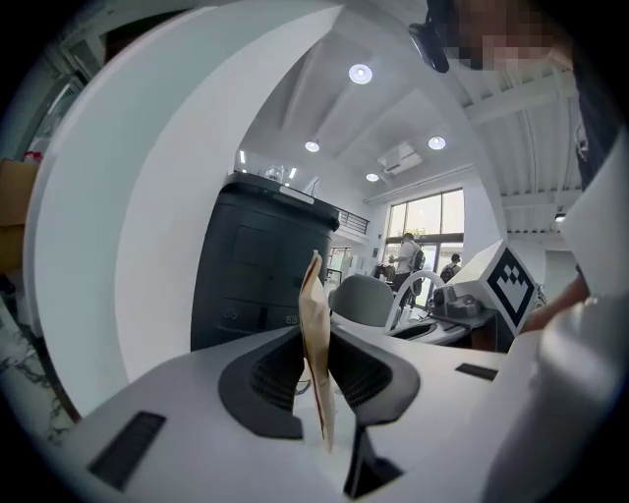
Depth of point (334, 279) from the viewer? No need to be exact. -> ~617 cm.
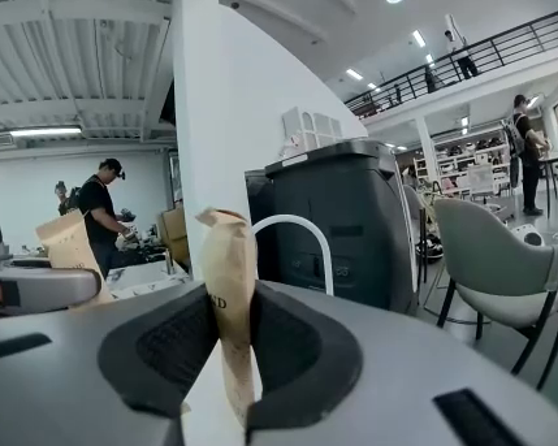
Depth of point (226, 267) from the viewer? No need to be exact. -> ~8 cm.
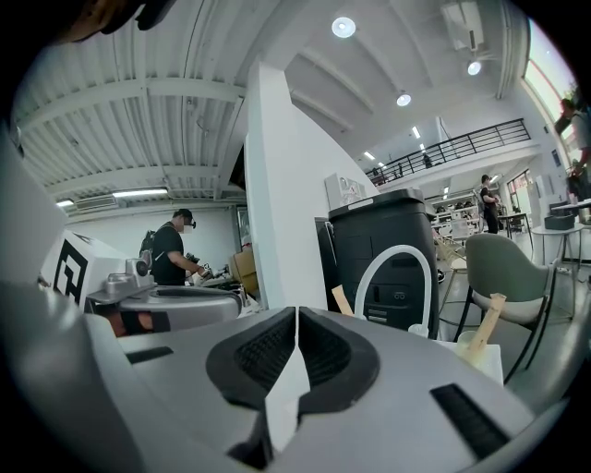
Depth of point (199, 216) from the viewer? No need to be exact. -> ~306 cm.
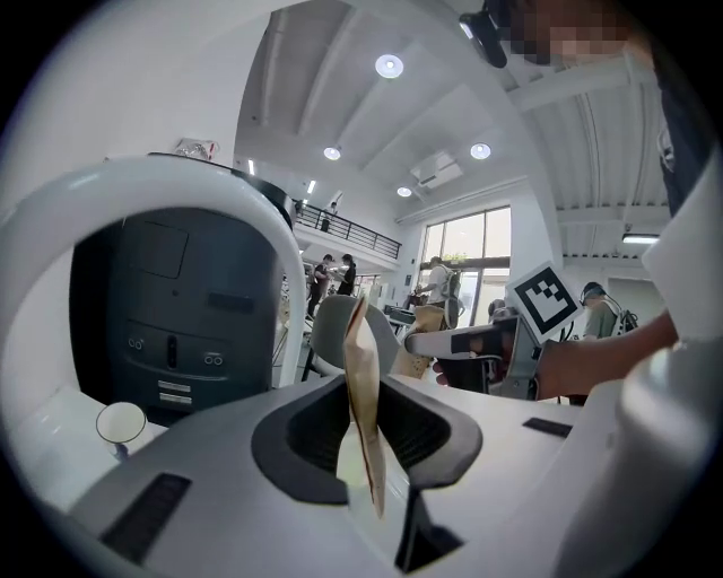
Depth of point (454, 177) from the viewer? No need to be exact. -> ~418 cm.
